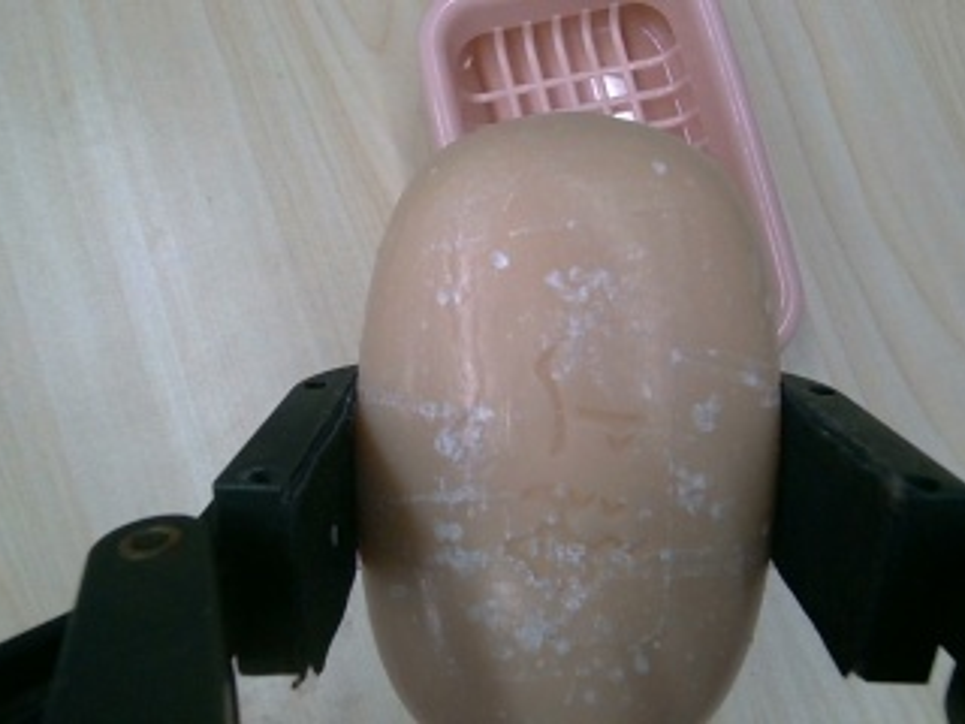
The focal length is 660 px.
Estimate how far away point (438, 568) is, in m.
0.071
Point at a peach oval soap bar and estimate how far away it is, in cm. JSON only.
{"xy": [568, 387], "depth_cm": 6.8}
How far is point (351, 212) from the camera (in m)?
0.206
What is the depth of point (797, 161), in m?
0.212
